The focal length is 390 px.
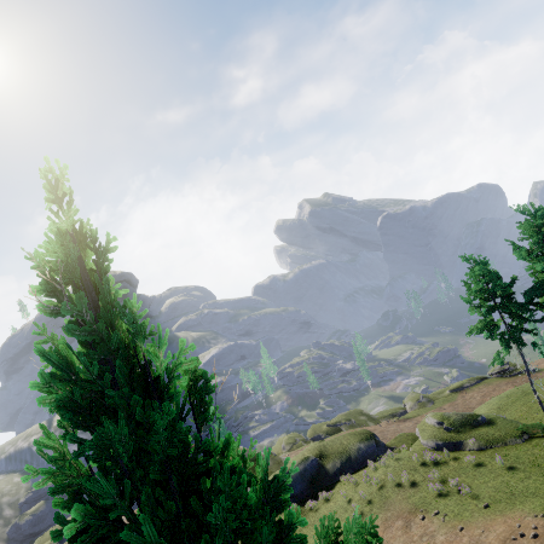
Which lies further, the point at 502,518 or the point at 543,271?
the point at 543,271

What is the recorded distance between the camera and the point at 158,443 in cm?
225

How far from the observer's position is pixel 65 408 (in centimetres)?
248

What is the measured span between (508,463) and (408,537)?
738 centimetres

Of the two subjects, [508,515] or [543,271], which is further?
[543,271]

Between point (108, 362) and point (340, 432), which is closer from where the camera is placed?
point (108, 362)

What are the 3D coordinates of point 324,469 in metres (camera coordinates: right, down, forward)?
(4.21, 16.72, 33.86)

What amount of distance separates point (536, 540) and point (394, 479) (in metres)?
9.73

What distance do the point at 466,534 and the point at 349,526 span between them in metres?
23.3

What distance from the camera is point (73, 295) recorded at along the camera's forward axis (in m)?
2.89

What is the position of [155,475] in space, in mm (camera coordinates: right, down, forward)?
(-694, 1189, 2241)

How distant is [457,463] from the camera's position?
1041 inches

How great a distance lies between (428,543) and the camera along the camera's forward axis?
21449 millimetres

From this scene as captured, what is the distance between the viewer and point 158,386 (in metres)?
2.81

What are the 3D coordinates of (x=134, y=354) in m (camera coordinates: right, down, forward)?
(-1.15, 0.68, 3.12)

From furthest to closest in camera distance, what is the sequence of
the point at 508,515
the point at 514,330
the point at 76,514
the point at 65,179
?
the point at 514,330 → the point at 508,515 → the point at 65,179 → the point at 76,514

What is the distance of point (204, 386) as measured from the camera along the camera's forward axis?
308cm

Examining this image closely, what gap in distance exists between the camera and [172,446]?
236cm

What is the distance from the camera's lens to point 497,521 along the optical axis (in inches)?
831

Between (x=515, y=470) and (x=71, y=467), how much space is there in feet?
91.7

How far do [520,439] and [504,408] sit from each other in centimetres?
961

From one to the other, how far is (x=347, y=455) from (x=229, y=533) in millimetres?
34763

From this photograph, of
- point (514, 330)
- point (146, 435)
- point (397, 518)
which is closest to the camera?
point (146, 435)
